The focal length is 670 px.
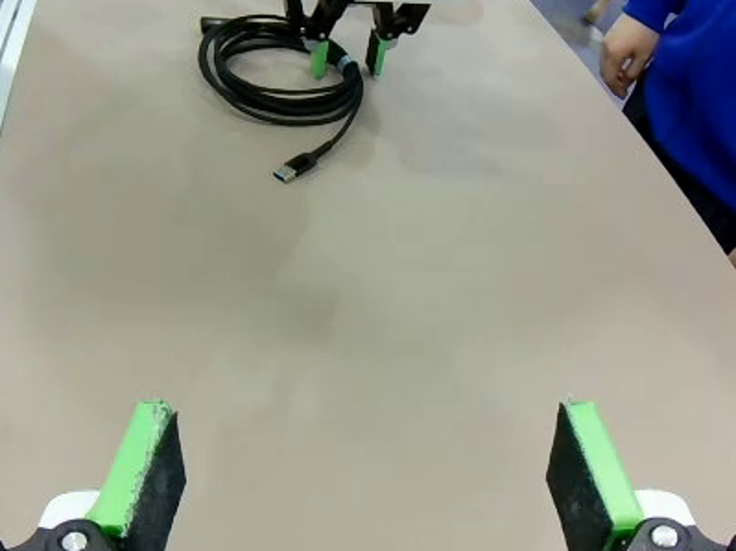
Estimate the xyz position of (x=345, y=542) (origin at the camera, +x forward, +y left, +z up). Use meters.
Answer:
(0.319, 0.010, -0.134)

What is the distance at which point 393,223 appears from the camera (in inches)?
18.74

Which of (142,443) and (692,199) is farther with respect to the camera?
(692,199)

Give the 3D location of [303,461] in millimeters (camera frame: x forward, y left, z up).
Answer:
(344, 33, -98)

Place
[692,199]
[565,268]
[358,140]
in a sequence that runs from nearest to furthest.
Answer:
1. [565,268]
2. [358,140]
3. [692,199]

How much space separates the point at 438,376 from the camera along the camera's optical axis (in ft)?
1.310

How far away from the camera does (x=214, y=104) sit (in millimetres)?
523

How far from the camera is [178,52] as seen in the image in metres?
0.562

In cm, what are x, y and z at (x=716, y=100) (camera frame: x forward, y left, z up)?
(70.5, -41.5, 20.4)

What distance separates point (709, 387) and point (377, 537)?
0.905 ft

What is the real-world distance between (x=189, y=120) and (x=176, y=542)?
327 millimetres

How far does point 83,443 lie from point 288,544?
0.384ft

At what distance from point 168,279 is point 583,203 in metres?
0.344

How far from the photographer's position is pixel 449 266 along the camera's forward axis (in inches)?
18.16

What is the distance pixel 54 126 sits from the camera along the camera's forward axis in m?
0.466

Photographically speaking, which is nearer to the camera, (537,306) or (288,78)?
(537,306)

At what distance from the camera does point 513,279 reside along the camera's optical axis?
0.469 metres

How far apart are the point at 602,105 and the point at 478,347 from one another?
38.0cm

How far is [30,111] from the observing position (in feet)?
1.542

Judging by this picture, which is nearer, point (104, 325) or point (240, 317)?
point (104, 325)

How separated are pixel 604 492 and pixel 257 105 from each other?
0.468 m

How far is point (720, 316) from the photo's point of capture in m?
0.497

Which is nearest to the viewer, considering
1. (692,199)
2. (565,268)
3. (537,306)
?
(537,306)
